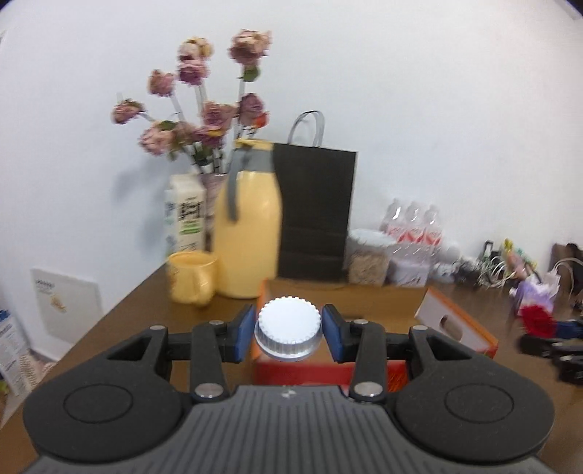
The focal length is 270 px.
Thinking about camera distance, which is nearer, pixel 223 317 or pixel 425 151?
pixel 223 317

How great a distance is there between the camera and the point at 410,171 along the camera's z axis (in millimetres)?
737

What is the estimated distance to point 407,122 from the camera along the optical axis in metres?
0.701

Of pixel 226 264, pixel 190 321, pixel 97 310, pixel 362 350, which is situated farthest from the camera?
pixel 97 310

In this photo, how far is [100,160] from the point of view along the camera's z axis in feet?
2.320

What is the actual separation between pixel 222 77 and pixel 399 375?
80.9 centimetres

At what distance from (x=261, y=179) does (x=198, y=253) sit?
198 mm

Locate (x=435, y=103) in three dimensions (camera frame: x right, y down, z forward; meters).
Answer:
(0.455, -0.440, 0.683)

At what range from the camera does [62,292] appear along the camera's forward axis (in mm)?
807

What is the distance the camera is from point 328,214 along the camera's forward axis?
2.136ft

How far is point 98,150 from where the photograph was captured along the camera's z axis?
698mm

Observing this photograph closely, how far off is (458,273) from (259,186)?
690 mm

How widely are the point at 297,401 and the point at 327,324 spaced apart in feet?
0.234

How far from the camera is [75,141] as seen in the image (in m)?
0.684

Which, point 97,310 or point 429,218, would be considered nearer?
point 429,218

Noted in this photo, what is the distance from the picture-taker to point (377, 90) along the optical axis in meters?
0.677

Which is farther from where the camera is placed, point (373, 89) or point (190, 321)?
point (373, 89)

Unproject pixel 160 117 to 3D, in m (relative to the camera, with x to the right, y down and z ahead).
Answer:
(-0.388, -0.376, 0.686)

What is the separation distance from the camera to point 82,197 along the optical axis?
0.733 m

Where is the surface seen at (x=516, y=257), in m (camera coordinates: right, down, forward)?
(0.825, 0.050, 0.739)

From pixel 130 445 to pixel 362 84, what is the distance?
845 millimetres

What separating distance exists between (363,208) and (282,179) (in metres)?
0.262

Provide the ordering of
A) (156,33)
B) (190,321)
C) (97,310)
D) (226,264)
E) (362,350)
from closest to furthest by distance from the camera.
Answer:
(362,350) → (190,321) → (226,264) → (156,33) → (97,310)
